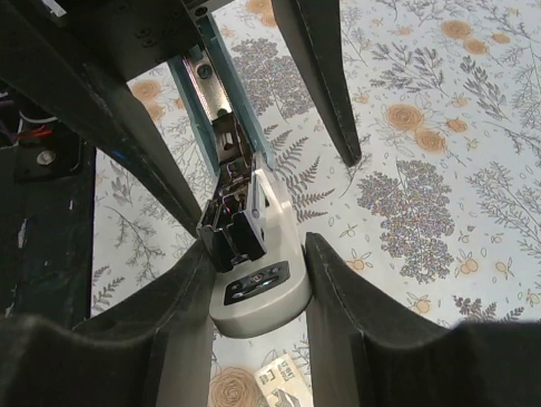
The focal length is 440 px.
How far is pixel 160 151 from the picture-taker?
0.169 metres

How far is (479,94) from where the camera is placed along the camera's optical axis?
488mm

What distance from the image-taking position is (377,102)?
0.488m

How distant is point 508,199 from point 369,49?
0.250 metres

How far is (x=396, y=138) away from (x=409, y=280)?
0.522 feet

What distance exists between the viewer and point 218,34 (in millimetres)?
187

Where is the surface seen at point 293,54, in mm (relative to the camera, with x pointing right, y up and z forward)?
(9, 59, 170)

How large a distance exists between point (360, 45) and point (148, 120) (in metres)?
0.438

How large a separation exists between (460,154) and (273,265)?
1.259 feet

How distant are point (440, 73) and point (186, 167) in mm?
316

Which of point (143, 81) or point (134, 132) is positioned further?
point (143, 81)

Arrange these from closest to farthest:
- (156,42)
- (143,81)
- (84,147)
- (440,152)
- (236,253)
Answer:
(236,253) < (156,42) < (440,152) < (84,147) < (143,81)

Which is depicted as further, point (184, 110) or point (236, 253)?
point (184, 110)

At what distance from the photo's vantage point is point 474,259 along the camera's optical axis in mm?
378

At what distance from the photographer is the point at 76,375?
0.031 m

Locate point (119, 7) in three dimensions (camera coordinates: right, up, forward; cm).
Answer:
(-5.2, 6.7, 14.6)

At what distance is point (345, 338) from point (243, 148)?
0.147 meters

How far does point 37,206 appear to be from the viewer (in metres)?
0.434

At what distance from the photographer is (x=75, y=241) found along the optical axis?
410 millimetres

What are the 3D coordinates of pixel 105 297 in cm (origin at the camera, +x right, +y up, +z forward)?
(-14.1, -7.9, 37.4)

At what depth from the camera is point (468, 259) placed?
14.88 inches

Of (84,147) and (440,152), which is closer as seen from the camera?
(440,152)

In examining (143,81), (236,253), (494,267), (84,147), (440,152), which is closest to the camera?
(236,253)
